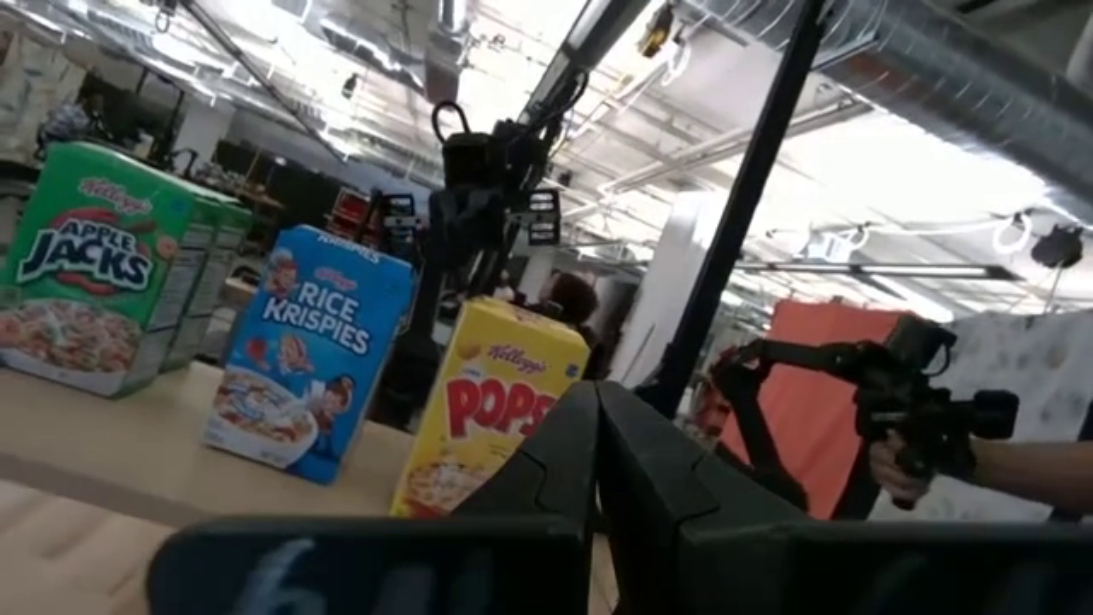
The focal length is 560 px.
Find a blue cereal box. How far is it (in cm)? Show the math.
Position in the image: (313, 340)
Edge pixels: (263, 461), (353, 245)
Span in pixels = √((353 − 263)² + (461 − 245)²) = 234 px
Physical span ≈ 12.6 cm
Distance = focal length × physical span ÷ span in pixels = 560 × 12.6 ÷ 234 = 30.2 cm
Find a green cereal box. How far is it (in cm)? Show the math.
Position in the image: (115, 231)
Edge pixels: (57, 380), (143, 165)
Span in pixels = √((143 − 57)² + (380 − 165)²) = 232 px
Physical span ≈ 12.4 cm
Distance = focal length × physical span ÷ span in pixels = 560 × 12.4 ÷ 232 = 29.9 cm
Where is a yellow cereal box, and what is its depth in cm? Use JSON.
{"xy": [518, 356], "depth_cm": 29.8}
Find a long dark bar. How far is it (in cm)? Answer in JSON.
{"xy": [661, 392], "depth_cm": 79.8}
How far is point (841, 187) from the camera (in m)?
4.56
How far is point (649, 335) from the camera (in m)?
5.62
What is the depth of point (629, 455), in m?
0.08
